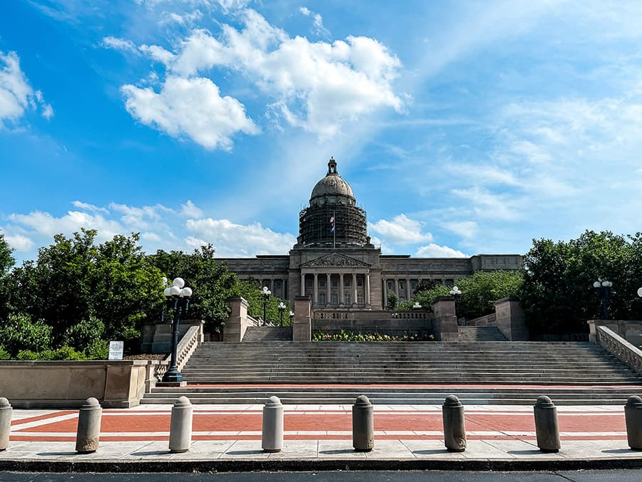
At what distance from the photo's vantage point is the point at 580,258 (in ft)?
105

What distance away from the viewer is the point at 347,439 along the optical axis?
924 centimetres

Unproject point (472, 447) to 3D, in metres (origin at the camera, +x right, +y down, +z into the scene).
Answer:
(2.74, 3.72, 8.50)

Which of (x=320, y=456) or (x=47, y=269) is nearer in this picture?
(x=320, y=456)

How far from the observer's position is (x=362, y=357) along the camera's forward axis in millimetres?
22156

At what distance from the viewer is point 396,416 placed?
12828 mm

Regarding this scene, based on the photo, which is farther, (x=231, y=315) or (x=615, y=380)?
(x=231, y=315)

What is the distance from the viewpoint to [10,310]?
3100 centimetres

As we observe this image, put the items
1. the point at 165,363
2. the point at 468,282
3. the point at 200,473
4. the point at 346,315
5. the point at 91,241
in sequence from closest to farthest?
1. the point at 200,473
2. the point at 165,363
3. the point at 91,241
4. the point at 346,315
5. the point at 468,282

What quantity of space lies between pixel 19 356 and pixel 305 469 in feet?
48.8

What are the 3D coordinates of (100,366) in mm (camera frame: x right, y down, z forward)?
(-7091, 4046, 15172)

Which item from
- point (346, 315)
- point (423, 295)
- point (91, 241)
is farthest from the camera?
point (423, 295)

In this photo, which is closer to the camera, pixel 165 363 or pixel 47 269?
pixel 165 363

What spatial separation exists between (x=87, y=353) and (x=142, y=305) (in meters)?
5.74

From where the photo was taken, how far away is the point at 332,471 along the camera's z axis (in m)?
7.35

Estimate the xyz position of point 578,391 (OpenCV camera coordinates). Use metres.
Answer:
(9.18, 5.36, 16.77)

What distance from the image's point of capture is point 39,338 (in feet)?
66.3

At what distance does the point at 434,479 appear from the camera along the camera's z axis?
695 cm

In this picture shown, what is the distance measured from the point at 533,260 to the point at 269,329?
806 inches

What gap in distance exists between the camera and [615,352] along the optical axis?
2248cm

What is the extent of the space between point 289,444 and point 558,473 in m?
4.48

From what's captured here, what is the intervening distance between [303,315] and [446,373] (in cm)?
1142

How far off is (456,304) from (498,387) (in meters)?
36.7
